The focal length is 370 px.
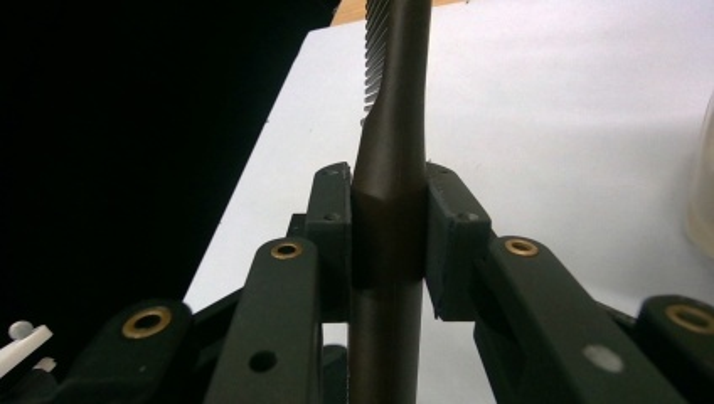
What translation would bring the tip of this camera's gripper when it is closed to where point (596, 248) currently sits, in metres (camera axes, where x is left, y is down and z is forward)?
(-0.117, 0.018, 0.077)

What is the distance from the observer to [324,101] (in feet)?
1.202

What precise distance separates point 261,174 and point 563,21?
0.291 meters

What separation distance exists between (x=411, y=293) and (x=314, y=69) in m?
0.351

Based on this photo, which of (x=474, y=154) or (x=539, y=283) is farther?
(x=474, y=154)

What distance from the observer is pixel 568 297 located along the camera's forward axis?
0.199 feet

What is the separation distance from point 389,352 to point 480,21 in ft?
0.936

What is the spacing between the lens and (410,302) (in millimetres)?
96

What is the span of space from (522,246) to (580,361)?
1.26 inches

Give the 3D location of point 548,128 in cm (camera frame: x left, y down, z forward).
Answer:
(-12.0, -4.6, 22.9)

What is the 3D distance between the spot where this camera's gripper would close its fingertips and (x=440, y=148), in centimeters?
17.2

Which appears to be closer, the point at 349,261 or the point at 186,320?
the point at 186,320

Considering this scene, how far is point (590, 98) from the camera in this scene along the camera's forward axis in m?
0.221

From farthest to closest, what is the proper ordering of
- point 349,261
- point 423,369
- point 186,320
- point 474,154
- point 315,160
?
point 315,160
point 474,154
point 423,369
point 349,261
point 186,320

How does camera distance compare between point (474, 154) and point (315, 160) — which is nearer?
point (474, 154)

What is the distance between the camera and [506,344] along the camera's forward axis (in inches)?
2.81

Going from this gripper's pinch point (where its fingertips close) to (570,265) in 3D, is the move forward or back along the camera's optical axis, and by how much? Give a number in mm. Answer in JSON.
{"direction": "forward", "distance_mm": 82}

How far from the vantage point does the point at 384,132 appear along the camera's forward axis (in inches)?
3.64

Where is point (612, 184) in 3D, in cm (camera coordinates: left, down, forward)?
(-13.8, -0.9, 19.6)

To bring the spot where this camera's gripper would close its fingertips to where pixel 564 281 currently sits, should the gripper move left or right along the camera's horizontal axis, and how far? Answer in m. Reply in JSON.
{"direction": "right", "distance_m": 0.028}

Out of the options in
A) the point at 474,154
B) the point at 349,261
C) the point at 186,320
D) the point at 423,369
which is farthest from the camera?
the point at 474,154

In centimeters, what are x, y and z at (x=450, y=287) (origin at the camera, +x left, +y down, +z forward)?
(-2.1, 1.9, 8.3)

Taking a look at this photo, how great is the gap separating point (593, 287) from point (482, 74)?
166 millimetres

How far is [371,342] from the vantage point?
0.320ft

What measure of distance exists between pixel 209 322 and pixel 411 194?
53 mm

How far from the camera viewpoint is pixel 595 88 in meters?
0.221

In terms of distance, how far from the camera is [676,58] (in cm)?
20.2
